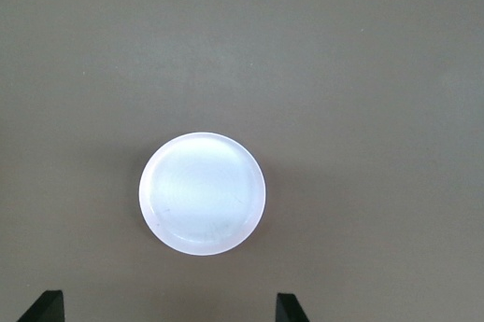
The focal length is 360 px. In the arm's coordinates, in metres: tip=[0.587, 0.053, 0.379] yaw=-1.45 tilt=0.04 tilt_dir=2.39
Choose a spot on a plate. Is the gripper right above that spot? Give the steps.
Plate: at (201, 191)
Where the gripper would land: (195, 174)
Offset right in the picture: about 0.008 m
Offset up in the picture: about -0.027 m
Picture right, in the arm's axes = (cos(yaw), sin(yaw)) = (cos(-1.45), sin(-1.45)) = (0.121, -0.993)
Picture up, in the arm's axes = (-sin(yaw), cos(yaw)) = (0.993, 0.121)
Move = offset right * picture right + offset up * picture up = 0.008 * (0.121, -0.993) + (-0.027) * (0.993, 0.121) = (-0.026, -0.011) m
Target = tip + move = (0.587, 0.053) + (-0.026, -0.011) = (0.561, 0.042) m
Length of the move = sqrt((-0.026)^2 + (-0.011)^2) = 0.028 m
Lined up (within 0.02 m)? 0.028 >= 0.02, so no
